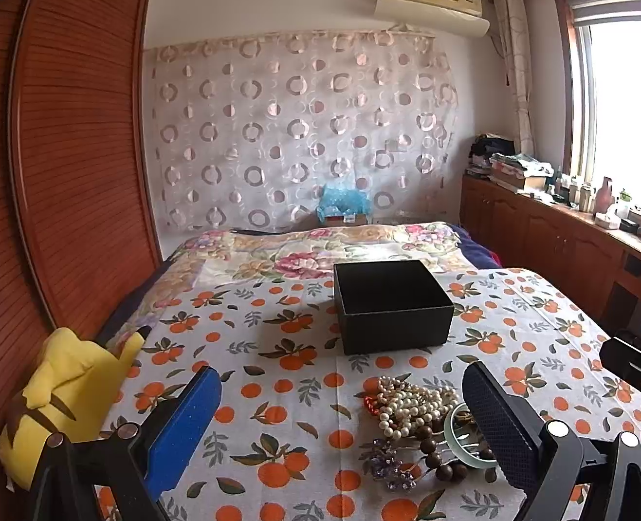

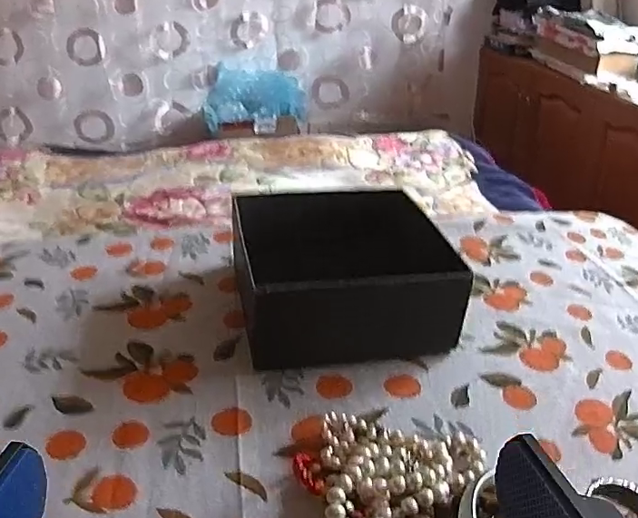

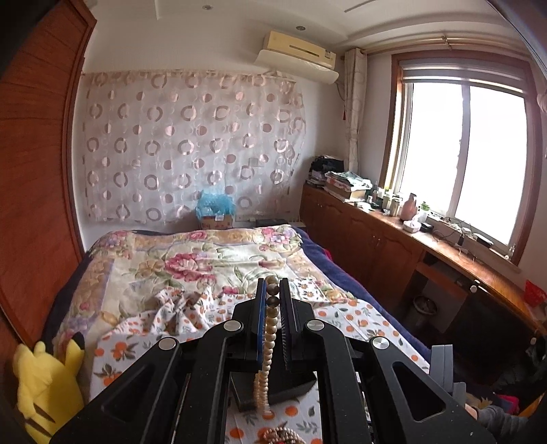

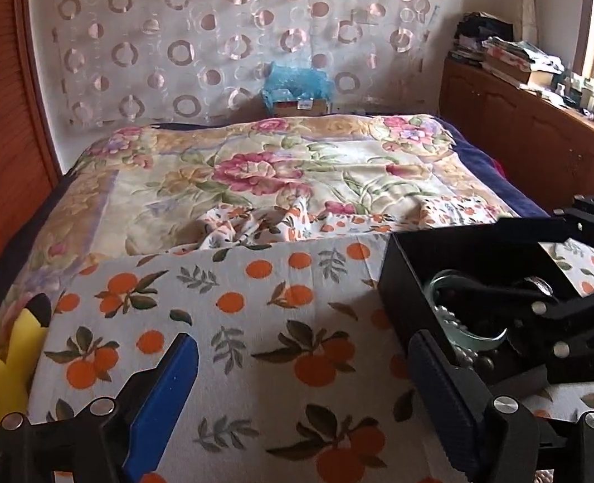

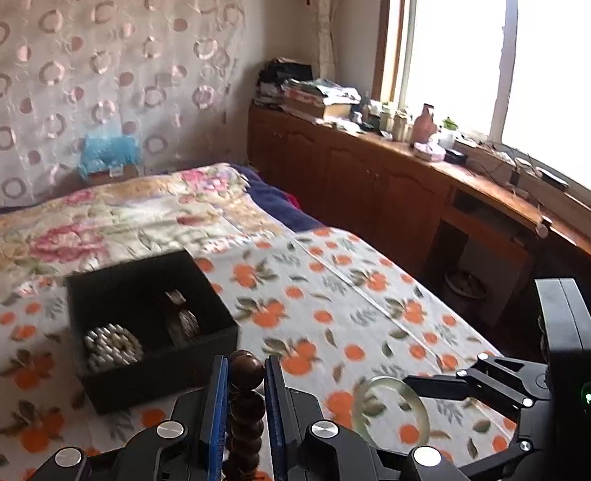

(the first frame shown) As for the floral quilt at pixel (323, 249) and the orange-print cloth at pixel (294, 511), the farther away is the floral quilt.
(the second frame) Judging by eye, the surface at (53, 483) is 0.23 m from the camera.
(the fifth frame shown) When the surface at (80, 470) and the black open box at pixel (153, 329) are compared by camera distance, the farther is the black open box at pixel (153, 329).
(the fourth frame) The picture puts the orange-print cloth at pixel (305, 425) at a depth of 0.18 m.
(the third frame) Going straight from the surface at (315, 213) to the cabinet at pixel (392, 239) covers 0.97 m.
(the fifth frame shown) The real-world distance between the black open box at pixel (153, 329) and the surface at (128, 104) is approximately 1.91 m.
